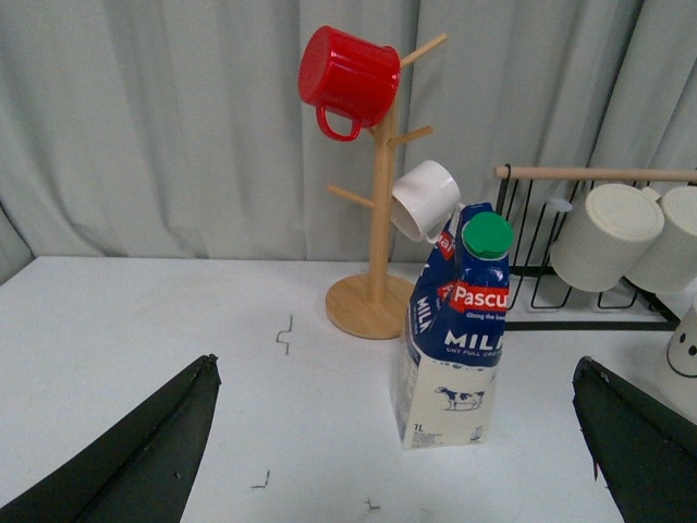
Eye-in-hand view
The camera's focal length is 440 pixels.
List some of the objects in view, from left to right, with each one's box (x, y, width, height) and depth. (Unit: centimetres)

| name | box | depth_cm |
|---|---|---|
| red mug | [298, 26, 103, 116] | 35.8 |
| wooden mug tree | [326, 34, 122, 305] | 52.8 |
| white mug | [391, 160, 70, 84] | 46.4 |
| milk carton | [391, 204, 122, 244] | 31.5 |
| black dish rack | [494, 165, 203, 166] | 56.7 |
| white mug | [550, 183, 114, 109] | 41.8 |
| white mug | [625, 186, 72, 108] | 45.0 |

